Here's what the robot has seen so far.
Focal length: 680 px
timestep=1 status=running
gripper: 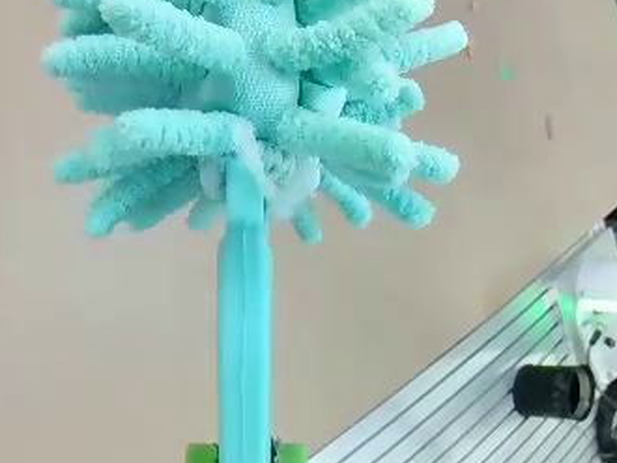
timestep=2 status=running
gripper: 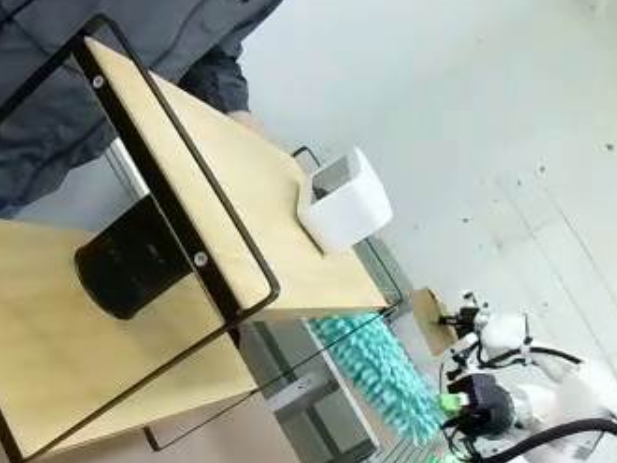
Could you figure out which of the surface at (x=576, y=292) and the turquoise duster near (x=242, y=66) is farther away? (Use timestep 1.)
the surface at (x=576, y=292)

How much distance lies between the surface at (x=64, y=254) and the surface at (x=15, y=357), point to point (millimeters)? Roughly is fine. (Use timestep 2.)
152 mm

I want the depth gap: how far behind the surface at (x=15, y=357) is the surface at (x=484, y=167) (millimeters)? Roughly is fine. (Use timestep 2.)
3183 mm

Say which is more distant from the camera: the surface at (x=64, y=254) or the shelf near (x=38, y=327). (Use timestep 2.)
the surface at (x=64, y=254)

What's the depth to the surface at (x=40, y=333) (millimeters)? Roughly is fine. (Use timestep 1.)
442 mm

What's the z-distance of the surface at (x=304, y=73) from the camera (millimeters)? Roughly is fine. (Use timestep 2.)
3140 mm

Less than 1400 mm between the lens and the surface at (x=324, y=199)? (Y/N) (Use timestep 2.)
Y

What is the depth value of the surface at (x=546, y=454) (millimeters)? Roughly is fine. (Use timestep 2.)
968 mm

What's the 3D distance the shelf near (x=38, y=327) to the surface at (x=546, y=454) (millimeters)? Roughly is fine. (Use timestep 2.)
802 mm

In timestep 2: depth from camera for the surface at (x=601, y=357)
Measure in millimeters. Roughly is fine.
3339 mm

